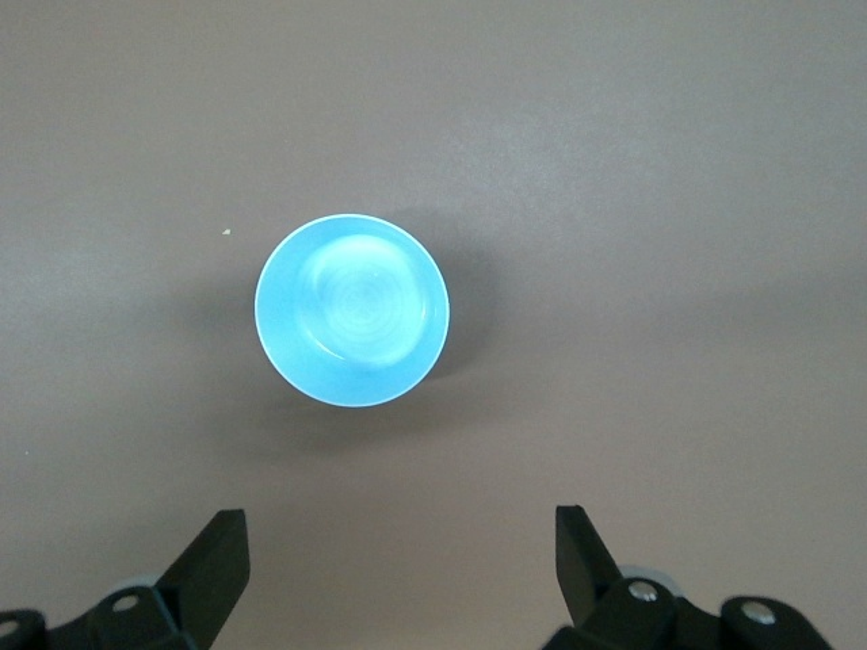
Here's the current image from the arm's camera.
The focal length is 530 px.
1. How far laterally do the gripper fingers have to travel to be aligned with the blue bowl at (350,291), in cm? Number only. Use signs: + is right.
-4.8
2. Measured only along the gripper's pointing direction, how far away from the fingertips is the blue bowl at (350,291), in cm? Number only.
21.1
